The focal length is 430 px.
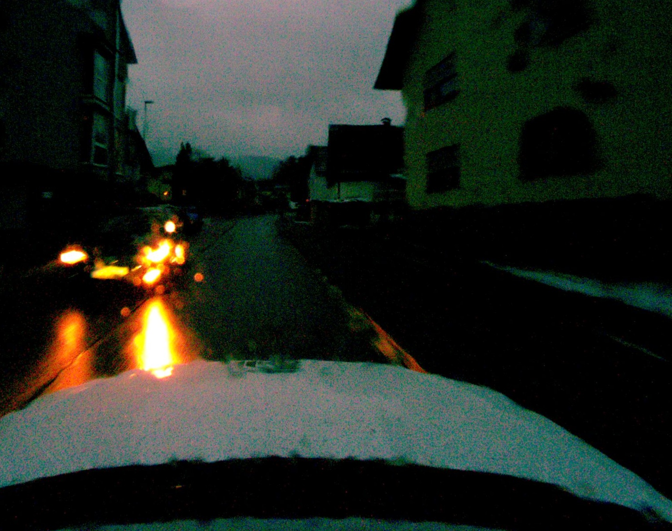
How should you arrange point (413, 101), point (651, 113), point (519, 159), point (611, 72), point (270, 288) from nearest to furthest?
1. point (270, 288)
2. point (651, 113)
3. point (611, 72)
4. point (519, 159)
5. point (413, 101)

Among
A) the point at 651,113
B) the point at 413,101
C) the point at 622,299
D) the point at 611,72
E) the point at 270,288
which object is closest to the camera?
the point at 622,299

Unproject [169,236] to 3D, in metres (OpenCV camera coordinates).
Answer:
(-3.18, -0.51, 7.68)

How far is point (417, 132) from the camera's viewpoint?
15798 mm

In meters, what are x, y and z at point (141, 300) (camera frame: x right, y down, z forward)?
(-3.16, 0.58, 6.59)

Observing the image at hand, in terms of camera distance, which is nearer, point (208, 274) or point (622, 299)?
point (622, 299)

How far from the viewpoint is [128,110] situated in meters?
21.1

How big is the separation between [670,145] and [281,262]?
752 centimetres

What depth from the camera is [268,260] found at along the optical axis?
36.0 ft

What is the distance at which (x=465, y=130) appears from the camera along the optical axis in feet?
42.6

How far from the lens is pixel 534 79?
10334 millimetres

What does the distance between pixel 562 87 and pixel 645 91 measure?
180 cm

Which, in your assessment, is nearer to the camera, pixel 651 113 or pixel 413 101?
pixel 651 113

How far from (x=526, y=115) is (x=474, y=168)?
2.28m

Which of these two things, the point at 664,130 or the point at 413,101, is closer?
the point at 664,130

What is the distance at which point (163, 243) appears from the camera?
715 cm

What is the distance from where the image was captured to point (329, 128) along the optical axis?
41.1 metres

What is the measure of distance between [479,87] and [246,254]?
802 centimetres

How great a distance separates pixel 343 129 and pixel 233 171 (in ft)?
92.2

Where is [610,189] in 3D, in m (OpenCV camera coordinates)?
(4.99, -1.47, 8.92)

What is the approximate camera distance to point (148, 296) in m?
6.71

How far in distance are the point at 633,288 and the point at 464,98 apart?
8.65m

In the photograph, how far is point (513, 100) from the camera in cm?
1099
